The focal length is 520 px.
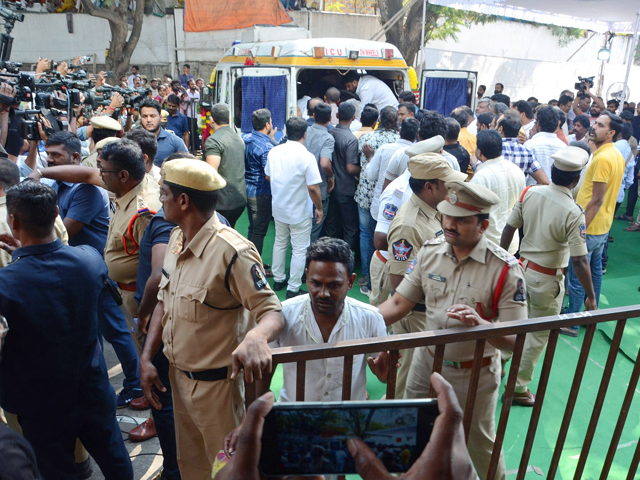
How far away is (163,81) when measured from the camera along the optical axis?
725 inches

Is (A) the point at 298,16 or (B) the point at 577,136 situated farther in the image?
(A) the point at 298,16

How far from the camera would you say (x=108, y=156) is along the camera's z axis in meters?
3.08

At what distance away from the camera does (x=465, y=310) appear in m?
2.04

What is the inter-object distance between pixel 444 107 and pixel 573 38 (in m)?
16.6

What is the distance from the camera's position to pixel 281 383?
3.92 meters

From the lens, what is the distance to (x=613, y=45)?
75.0ft

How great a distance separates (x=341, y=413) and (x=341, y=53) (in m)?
7.54

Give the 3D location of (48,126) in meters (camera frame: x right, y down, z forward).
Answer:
(-2.69, -1.13, 5.14)

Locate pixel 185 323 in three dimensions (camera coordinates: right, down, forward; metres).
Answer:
(-0.61, 0.38, 2.36)

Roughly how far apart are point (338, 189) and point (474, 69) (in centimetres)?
1074

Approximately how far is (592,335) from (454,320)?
0.61 metres

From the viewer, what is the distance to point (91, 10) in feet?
52.8

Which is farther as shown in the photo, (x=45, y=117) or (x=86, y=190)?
(x=45, y=117)

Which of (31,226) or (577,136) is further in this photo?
(577,136)

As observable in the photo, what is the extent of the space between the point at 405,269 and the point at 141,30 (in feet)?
60.1

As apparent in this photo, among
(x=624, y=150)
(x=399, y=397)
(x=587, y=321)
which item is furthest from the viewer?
(x=624, y=150)

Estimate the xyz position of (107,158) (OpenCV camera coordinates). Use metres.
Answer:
(-1.26, -0.48, 3.09)

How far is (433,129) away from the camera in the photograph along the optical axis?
4.73 metres

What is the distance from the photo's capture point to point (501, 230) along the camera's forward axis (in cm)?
429

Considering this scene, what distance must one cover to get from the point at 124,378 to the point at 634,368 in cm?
333

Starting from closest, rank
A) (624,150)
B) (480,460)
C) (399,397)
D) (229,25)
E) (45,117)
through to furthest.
(480,460), (399,397), (45,117), (624,150), (229,25)

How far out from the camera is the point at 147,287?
9.14ft
